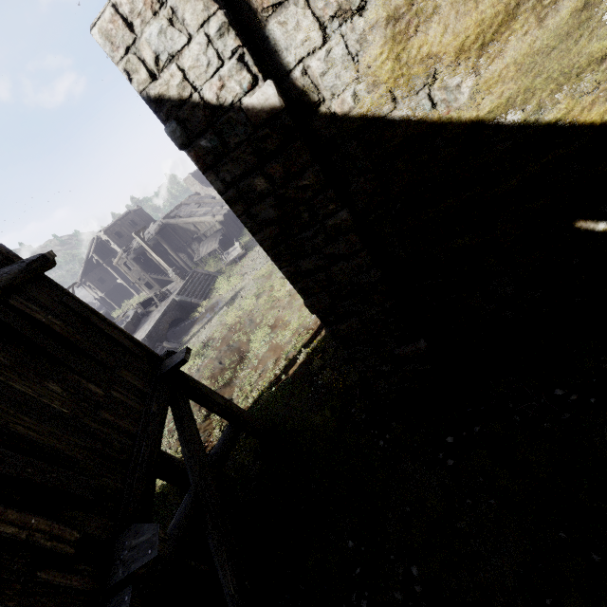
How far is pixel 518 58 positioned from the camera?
3061 mm

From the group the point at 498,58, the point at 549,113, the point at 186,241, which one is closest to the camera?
the point at 498,58

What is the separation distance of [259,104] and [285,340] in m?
9.84

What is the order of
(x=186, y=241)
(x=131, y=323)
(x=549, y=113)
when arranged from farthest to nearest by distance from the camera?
(x=186, y=241), (x=131, y=323), (x=549, y=113)

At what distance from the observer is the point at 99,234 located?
38.6 meters

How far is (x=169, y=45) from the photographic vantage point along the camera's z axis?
3.13 m

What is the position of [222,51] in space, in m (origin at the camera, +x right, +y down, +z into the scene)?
(-0.83, -2.57, 3.10)

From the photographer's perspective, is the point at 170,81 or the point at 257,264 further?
the point at 257,264

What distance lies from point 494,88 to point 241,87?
270 cm

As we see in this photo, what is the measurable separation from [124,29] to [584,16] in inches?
175

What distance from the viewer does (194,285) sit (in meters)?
23.1

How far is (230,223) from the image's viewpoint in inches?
1262

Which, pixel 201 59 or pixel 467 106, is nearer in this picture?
pixel 201 59

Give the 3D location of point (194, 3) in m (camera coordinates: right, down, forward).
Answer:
(-1.04, -2.87, 2.90)

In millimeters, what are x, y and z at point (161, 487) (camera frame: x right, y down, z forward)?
(-4537, 5902, 9711)

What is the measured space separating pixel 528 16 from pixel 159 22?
3.57 meters

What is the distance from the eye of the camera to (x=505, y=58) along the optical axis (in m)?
3.07

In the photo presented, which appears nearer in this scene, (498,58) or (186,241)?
(498,58)

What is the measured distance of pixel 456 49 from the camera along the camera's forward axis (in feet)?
10.1

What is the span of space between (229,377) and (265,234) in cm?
1010

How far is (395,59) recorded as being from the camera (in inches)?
125

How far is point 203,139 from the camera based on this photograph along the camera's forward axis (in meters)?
3.64

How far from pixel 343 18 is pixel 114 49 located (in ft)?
7.94
